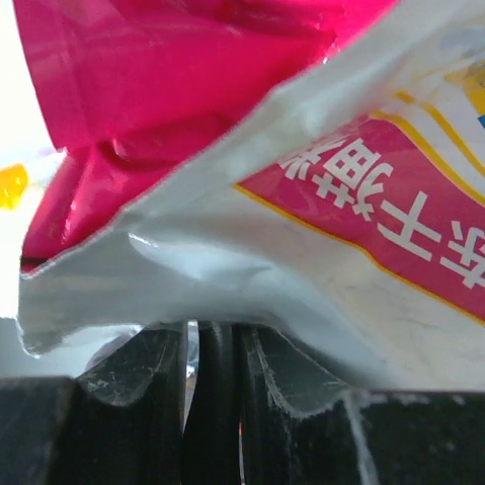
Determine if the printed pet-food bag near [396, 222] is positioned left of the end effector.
no
